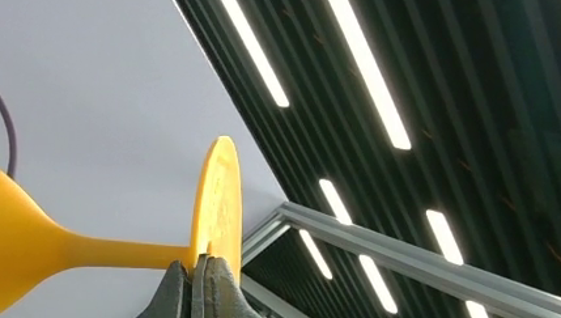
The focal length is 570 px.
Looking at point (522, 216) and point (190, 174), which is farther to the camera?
point (522, 216)

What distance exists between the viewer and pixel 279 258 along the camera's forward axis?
15.186 ft

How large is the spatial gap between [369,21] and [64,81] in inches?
68.56

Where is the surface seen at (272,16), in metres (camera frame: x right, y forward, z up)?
(-0.050, 2.786, 0.681)

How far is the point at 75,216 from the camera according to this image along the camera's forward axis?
0.83 meters

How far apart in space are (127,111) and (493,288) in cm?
55.2

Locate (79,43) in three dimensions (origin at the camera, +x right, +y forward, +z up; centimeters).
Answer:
(-29.4, 80.1, 16.8)

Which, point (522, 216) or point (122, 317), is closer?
point (122, 317)

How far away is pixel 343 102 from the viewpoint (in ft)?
9.12

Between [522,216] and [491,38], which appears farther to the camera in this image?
[522,216]

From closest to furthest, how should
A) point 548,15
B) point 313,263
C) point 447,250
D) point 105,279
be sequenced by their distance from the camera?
point 105,279, point 548,15, point 447,250, point 313,263

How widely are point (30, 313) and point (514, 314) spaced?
2.169 feet

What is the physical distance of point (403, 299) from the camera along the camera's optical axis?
3.57 m

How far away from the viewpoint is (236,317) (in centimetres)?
9.8

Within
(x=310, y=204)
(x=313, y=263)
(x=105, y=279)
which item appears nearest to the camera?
(x=105, y=279)

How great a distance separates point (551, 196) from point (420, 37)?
0.73 metres

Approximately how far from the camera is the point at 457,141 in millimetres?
2378

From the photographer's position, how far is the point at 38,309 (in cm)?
82.1

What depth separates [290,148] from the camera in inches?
134.08

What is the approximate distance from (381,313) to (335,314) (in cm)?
57.5

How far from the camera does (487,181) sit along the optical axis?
92.73 inches

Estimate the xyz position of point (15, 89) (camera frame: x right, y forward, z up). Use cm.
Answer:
(-37.7, 76.4, 9.9)

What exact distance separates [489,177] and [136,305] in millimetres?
1784
